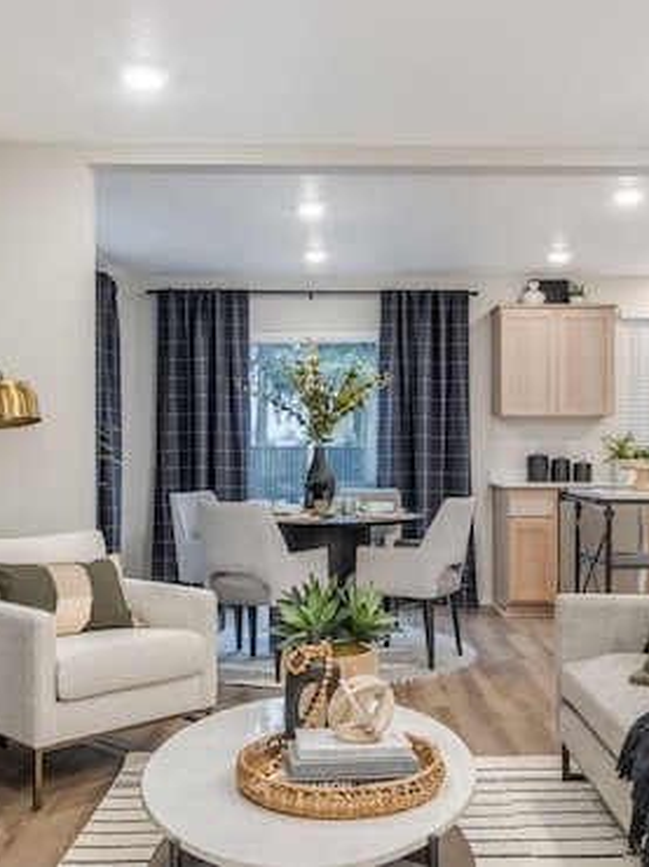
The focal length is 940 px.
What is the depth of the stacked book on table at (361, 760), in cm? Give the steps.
Edges: (286, 755), (418, 756)
Actual span ≈ 27.7 cm
Apparent span = √((418 − 286)² + (756 − 755)²) = 132 px
Distance from the camera = focal length × actual span ÷ apparent span = 940 × 27.7 ÷ 132 = 197.3 cm
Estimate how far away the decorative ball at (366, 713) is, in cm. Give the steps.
Edges: (328, 709), (395, 709)
Actual span ≈ 15.2 cm
Apparent span = 395 − 328 = 67 px
Distance from the camera = focal length × actual span ÷ apparent span = 940 × 15.2 ÷ 67 = 213.3 cm
